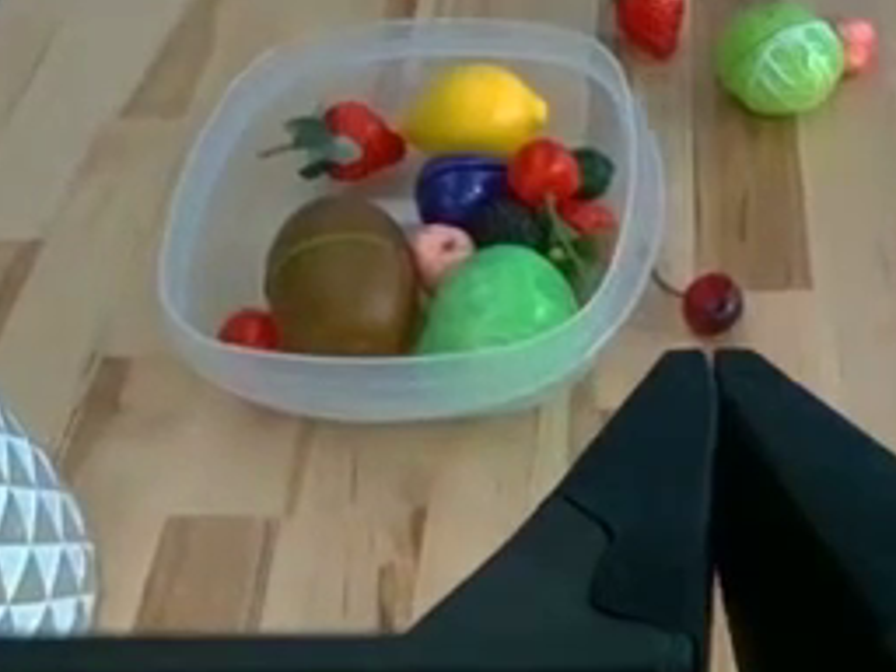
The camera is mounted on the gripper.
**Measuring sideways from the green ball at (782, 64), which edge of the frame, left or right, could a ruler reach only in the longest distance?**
left

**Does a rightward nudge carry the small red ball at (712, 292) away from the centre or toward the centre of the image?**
away from the centre

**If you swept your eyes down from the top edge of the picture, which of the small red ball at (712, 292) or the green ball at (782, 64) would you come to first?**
the green ball

